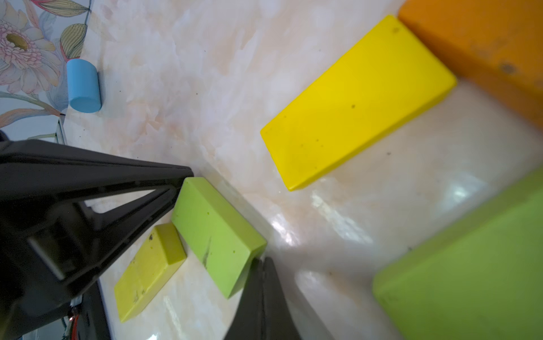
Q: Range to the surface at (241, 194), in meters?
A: ~0.111 m
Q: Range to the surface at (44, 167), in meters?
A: ~0.075 m
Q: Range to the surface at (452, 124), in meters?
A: ~0.063 m
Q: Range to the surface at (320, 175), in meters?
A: ~0.076 m
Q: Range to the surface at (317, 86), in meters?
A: ~0.074 m
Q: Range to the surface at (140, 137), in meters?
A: ~0.183 m
